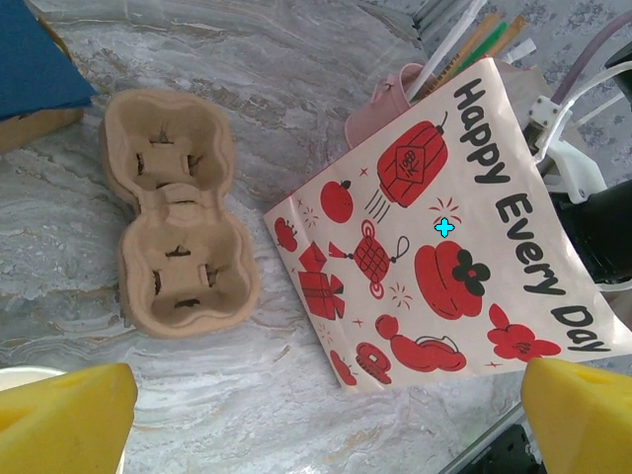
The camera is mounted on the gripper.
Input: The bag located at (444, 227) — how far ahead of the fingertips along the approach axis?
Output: approx. 6.2 inches
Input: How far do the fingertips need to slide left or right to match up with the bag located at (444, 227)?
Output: right by 3.0 inches
